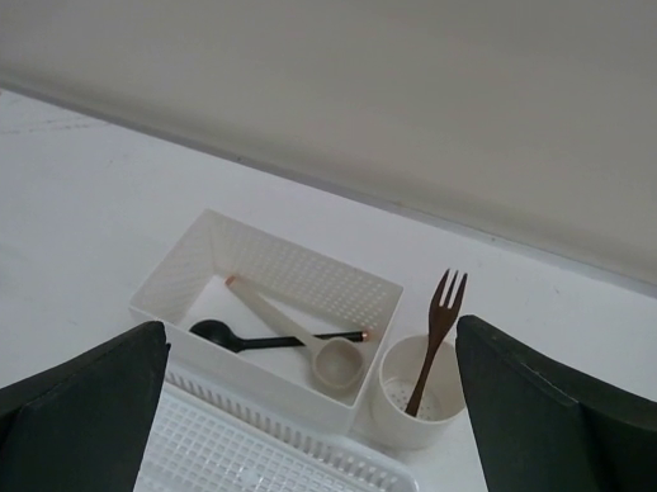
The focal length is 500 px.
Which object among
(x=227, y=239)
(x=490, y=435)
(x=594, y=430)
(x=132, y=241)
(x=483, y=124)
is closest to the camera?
(x=594, y=430)

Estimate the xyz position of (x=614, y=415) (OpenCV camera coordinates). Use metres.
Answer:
(0.042, 0.025, 0.072)

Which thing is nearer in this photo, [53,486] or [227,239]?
[53,486]

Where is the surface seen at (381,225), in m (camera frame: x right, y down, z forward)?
(0.062, -0.024, 0.597)

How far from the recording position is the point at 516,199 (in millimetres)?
573

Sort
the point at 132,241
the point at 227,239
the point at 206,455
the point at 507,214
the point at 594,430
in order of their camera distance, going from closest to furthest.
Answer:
the point at 594,430
the point at 206,455
the point at 227,239
the point at 132,241
the point at 507,214

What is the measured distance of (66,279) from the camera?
52.3 cm

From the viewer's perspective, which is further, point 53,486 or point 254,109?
point 254,109

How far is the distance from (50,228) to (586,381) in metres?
0.597

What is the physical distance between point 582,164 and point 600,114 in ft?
0.196

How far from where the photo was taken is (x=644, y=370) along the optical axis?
49.9 cm

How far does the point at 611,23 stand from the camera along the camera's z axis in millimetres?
405

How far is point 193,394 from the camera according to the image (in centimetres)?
44.9

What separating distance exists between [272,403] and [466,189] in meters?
0.338

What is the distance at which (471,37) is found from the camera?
0.454 meters

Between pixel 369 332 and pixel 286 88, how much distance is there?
0.289 metres

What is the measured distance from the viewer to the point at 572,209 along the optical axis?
556 millimetres

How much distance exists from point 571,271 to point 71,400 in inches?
22.90

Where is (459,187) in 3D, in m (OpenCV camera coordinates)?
(0.154, -0.069, 0.591)

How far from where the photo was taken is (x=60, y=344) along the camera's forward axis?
47.7 centimetres

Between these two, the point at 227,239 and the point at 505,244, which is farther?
the point at 505,244

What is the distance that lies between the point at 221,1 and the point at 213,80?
103 mm

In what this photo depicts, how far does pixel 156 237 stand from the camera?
0.565 m
